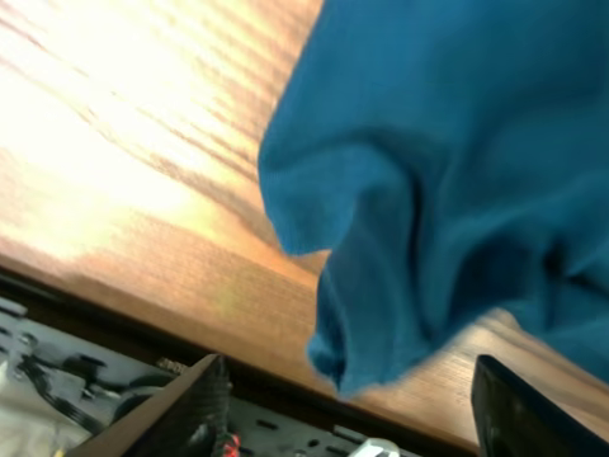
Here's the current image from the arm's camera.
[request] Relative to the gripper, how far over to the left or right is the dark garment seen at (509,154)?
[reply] right 0.069 m
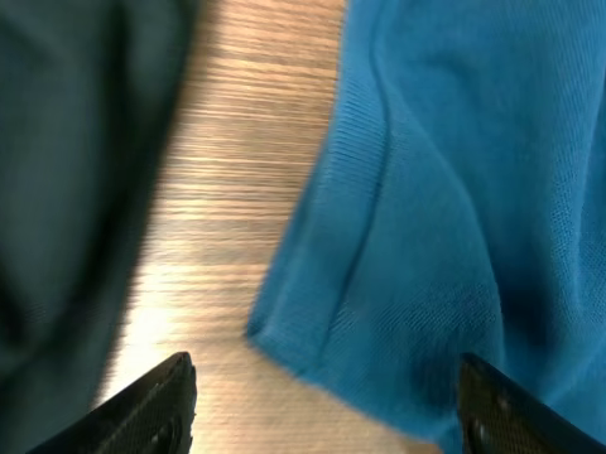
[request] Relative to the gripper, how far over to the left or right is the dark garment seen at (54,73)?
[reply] left 0.065 m
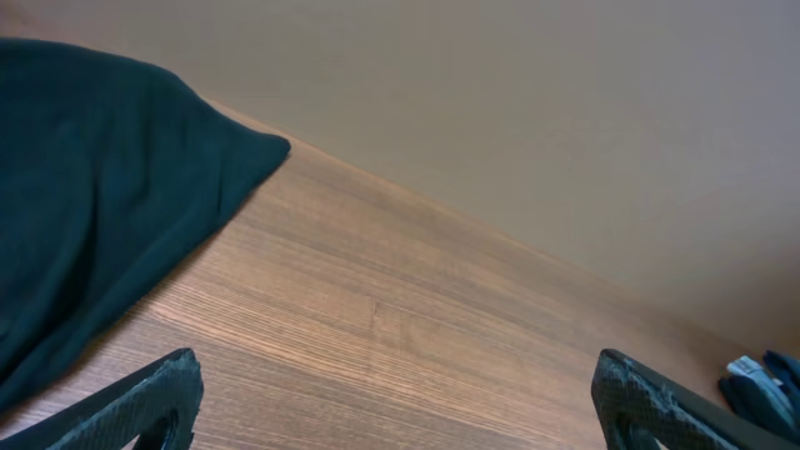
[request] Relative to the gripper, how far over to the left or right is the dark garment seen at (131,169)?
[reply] left 0.226 m
